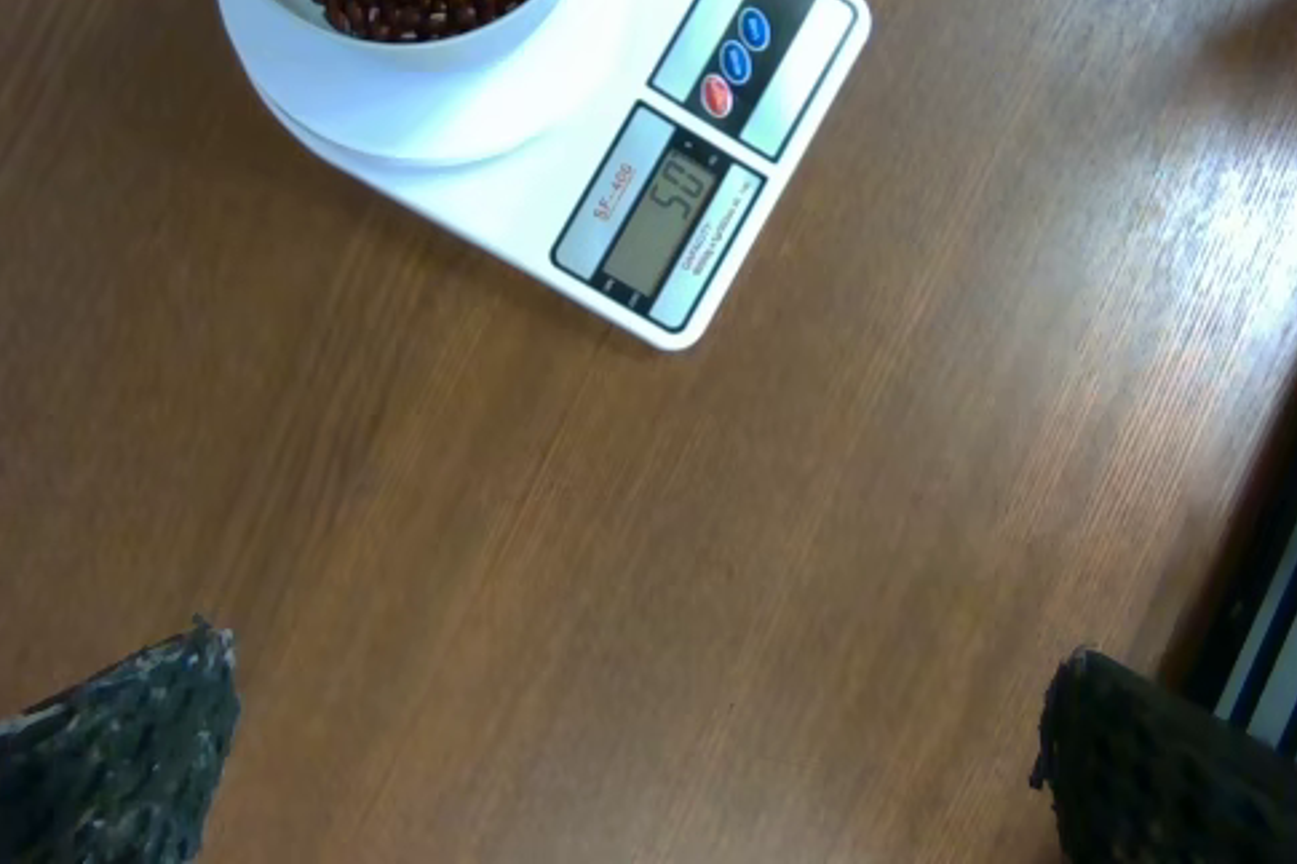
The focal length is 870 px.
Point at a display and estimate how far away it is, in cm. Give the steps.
Pixel: (680, 191)
Endpoints: (625, 285), (695, 162)
Size in the image = √((695 - 625)² + (285 - 162)²) = 142 px
True size ≈ 5.2 cm
Distance from the camera = focal length · true size / size in the image = 870 · 5.2 / 142 = 31.9 cm
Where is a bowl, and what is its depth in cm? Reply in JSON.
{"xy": [488, 46], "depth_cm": 26.7}
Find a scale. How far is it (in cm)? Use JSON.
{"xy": [603, 153], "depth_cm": 31.4}
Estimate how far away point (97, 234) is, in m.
0.332
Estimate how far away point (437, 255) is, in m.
0.333
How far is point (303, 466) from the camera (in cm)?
32.8
